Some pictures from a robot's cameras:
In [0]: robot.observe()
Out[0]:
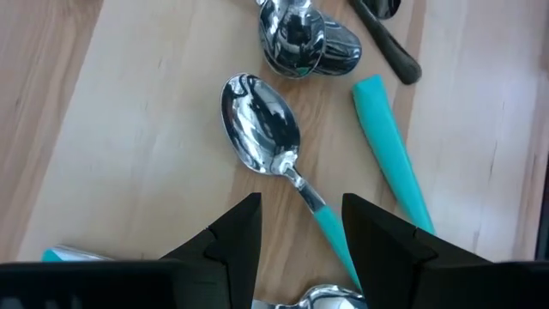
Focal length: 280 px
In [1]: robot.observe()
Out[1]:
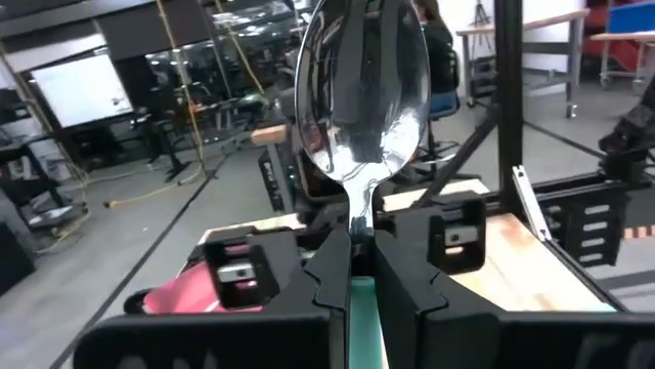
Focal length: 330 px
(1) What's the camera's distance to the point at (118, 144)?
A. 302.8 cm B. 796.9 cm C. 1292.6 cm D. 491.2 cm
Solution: D
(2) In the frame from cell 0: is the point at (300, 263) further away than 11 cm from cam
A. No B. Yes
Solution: B
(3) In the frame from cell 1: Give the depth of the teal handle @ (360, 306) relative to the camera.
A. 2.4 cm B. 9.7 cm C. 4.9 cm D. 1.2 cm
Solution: B
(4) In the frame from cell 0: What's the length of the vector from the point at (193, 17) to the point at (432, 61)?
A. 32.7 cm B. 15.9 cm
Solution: B
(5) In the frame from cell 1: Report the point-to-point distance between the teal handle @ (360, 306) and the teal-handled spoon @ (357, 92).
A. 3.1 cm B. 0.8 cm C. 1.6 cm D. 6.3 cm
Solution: D
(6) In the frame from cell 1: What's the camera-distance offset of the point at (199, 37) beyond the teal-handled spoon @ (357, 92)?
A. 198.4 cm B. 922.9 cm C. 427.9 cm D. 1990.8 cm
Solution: C
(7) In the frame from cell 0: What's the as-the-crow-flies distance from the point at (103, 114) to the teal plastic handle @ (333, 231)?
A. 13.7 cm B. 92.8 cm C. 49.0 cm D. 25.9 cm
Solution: A
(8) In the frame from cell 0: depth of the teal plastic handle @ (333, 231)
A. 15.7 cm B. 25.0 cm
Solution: A
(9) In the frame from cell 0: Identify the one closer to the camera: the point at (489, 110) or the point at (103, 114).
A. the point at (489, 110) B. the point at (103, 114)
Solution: B
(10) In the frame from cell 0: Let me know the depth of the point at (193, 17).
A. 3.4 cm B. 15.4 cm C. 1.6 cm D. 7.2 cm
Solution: B
